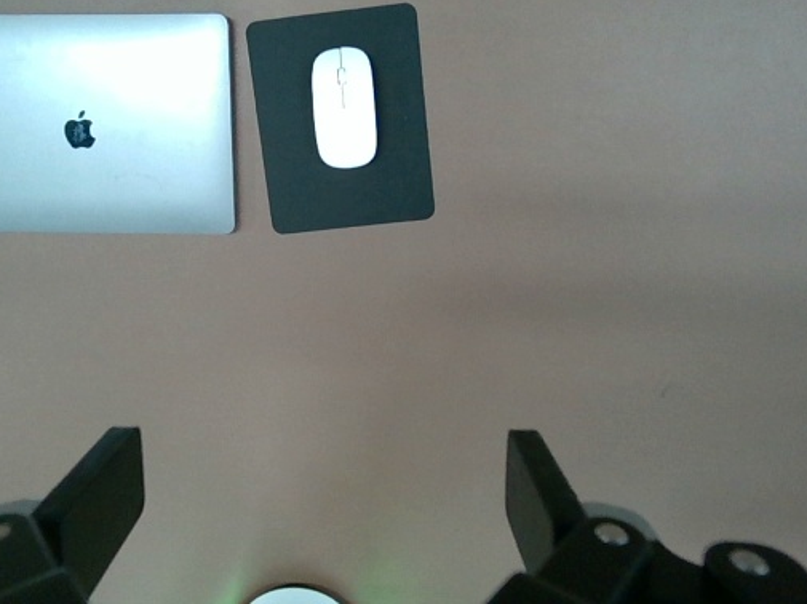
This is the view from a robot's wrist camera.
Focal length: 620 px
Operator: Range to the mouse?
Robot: about 58.5 centimeters
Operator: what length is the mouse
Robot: about 11.5 centimeters
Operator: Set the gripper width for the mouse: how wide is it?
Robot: about 5.8 centimeters
